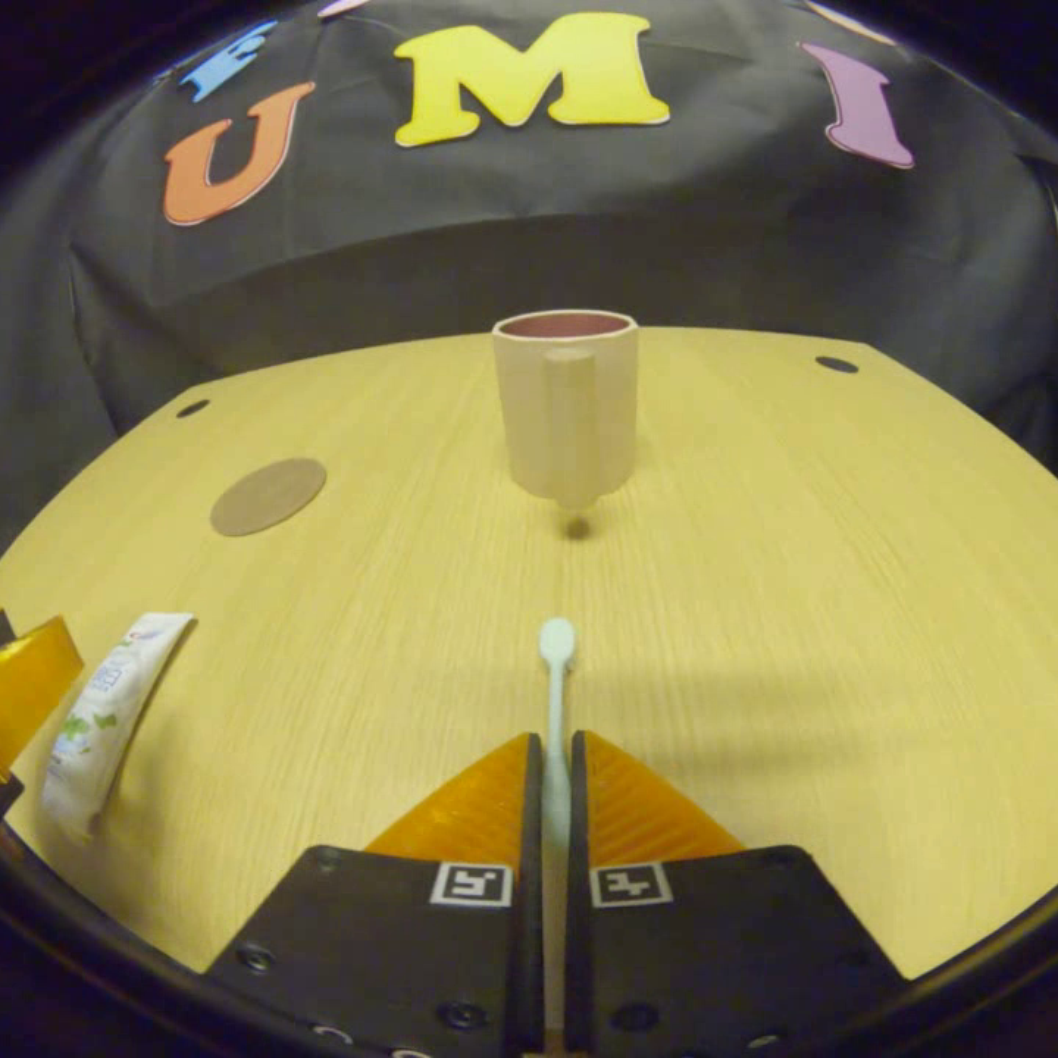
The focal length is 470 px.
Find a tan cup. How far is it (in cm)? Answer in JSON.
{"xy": [569, 347], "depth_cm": 20.2}
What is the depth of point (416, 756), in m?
0.149
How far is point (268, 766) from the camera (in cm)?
14.0
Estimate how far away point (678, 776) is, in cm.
13.9
